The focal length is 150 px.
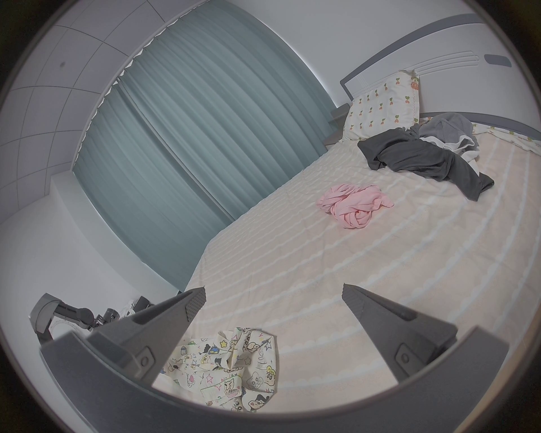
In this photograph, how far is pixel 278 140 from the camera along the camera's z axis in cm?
137.7

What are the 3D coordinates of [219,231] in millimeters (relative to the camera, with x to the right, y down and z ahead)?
(-596, 169, 1667)

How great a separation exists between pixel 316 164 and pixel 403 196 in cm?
84.3

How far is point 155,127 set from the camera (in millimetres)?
1154

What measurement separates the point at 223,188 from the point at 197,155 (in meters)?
0.442

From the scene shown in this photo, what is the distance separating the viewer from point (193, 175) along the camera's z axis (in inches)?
55.09

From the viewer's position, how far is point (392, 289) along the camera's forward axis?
8.27 inches

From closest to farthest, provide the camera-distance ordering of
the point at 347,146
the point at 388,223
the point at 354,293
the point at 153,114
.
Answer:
the point at 354,293 → the point at 388,223 → the point at 347,146 → the point at 153,114

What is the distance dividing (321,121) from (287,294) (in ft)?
5.561

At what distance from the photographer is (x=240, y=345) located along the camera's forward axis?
0.286m

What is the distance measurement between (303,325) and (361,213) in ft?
1.075

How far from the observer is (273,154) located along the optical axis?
4.684 ft

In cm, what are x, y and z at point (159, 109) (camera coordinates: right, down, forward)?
(-118.3, -114.0, 108.9)

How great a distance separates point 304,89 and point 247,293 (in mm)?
1815

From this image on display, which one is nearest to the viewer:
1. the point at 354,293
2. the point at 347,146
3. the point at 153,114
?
the point at 354,293

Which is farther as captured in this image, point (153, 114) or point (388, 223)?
point (153, 114)

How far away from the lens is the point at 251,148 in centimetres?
138.1

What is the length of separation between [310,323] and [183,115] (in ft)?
5.996

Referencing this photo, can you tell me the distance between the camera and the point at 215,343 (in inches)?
13.54

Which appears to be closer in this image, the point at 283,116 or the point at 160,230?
the point at 283,116

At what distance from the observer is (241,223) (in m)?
1.210

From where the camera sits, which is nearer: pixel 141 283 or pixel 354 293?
pixel 354 293

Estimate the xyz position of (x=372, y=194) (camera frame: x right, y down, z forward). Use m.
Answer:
(0.307, -0.068, 0.382)
